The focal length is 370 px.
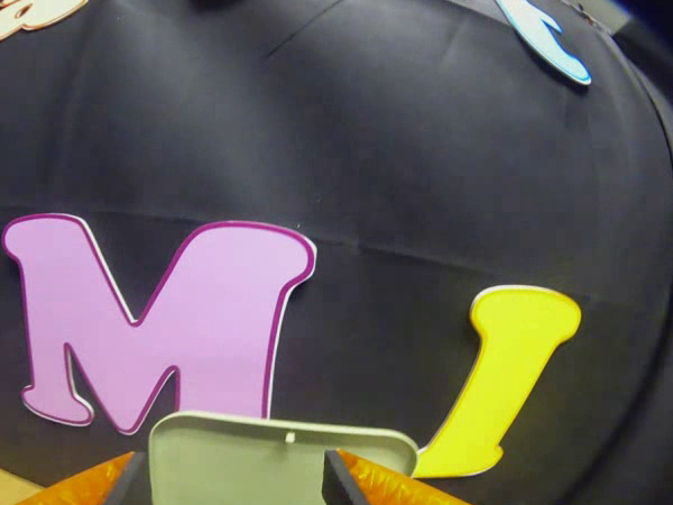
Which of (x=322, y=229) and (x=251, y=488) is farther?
(x=322, y=229)

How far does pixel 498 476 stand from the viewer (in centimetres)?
38.1

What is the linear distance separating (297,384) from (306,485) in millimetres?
142

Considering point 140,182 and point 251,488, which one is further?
point 140,182

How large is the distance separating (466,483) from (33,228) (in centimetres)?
64.7

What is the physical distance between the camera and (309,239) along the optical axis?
31.7 cm

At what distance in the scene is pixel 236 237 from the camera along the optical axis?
30.9cm

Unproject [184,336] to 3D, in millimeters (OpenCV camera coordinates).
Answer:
(-143, 89, 312)

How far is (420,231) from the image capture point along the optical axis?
0.325 metres

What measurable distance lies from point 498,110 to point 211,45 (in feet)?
0.971

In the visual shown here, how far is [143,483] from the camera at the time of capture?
9.7 cm

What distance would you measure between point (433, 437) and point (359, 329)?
0.182m

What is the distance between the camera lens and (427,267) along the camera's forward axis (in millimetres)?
328

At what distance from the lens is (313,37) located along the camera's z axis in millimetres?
305

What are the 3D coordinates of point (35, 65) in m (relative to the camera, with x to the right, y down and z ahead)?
(-0.329, -0.290, 0.270)

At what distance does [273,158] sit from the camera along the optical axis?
1.020 ft

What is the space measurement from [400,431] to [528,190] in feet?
1.038

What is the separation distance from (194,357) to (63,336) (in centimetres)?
15.8

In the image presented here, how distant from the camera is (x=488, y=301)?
0.334 metres

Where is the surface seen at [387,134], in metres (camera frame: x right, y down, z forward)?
(0.052, -0.122, 0.316)

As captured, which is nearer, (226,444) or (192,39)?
(226,444)
